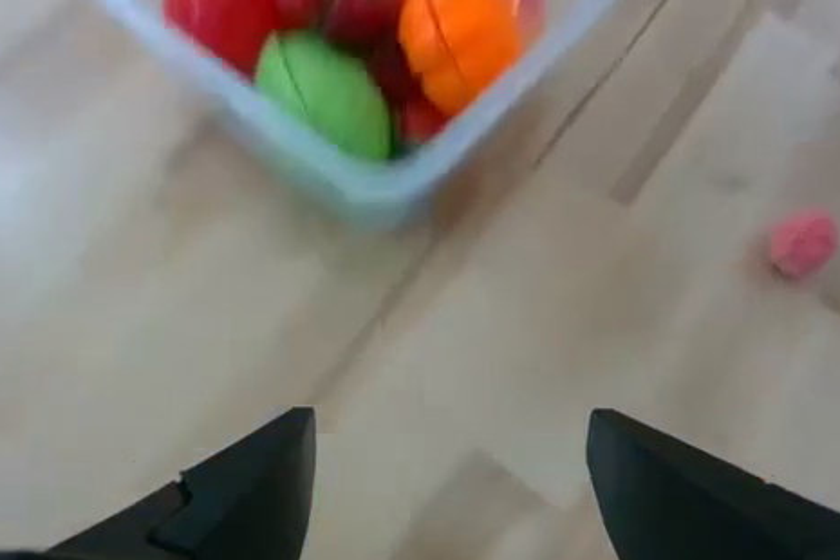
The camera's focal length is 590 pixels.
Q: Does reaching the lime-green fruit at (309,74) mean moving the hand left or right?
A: left
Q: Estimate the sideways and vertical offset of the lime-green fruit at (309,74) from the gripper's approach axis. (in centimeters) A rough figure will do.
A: 4 cm left, 7 cm up
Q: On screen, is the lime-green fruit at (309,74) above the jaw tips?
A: yes
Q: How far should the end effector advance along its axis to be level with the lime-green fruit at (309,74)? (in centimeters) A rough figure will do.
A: around 13 cm
